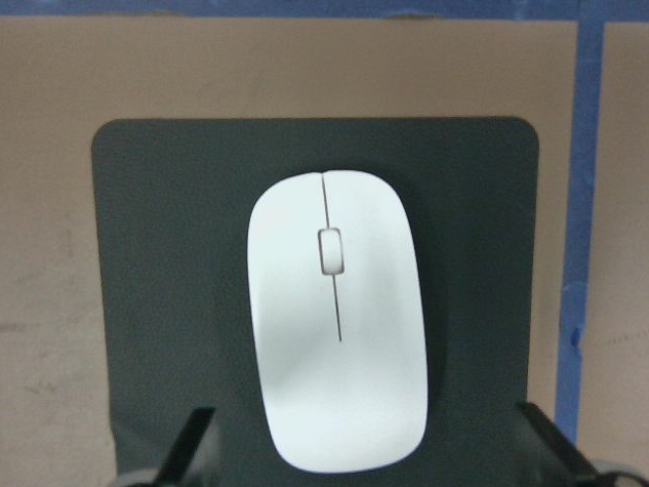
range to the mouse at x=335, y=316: 160 mm
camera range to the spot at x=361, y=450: 174 mm
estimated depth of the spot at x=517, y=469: 140 mm
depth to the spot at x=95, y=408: 187 mm
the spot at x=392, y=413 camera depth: 169 mm
